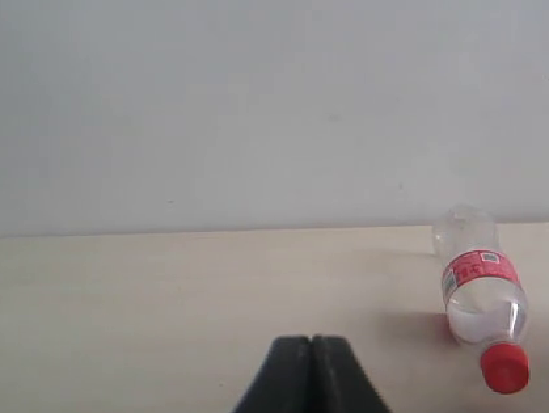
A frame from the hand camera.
1. Point to a pale wall.
(287, 59)
2. Are the camera and the spot at pixel (17, 93) separated by more than 1600 millimetres?
No
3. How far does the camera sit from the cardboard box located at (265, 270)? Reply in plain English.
I can't tell, because I don't see any cardboard box.
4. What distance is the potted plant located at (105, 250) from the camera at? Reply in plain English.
I can't see the potted plant here.
